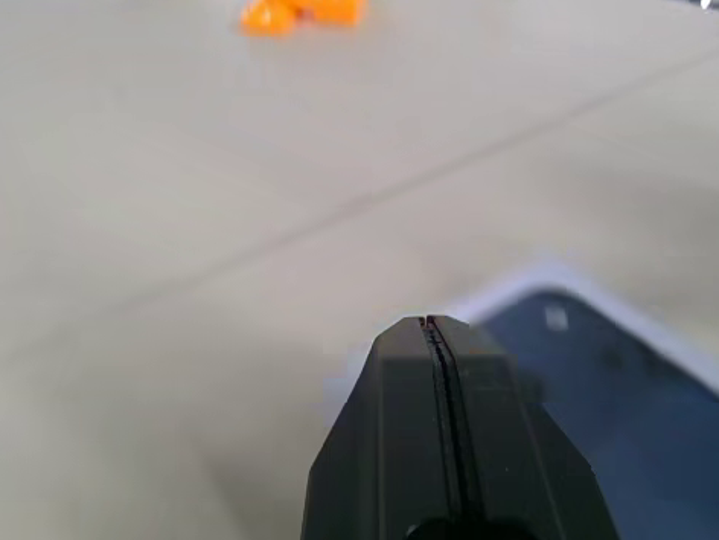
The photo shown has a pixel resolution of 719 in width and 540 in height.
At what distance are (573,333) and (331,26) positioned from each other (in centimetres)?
29.6

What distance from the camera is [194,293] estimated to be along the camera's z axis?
7.94 inches

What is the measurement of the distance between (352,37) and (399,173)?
0.165 meters

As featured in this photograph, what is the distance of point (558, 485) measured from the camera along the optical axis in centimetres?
6.0

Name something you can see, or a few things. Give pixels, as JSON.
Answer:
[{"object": "lid", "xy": [645, 432]}]

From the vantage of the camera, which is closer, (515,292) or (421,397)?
(421,397)

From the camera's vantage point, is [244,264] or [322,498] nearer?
[322,498]

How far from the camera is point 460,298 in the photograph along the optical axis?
7.94 inches

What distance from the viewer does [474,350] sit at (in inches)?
3.02

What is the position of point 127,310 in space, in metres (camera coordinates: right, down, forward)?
(-0.075, 0.013, 0.194)

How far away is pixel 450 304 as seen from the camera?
20.0cm

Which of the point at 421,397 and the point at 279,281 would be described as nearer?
the point at 421,397

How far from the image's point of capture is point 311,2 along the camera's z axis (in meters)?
0.394

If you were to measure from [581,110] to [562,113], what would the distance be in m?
0.012

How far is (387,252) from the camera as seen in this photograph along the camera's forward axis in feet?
0.728

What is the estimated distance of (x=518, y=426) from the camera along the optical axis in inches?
2.55

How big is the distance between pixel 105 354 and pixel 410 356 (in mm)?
132

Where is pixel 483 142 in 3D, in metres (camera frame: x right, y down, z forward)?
(0.060, -0.061, 0.290)
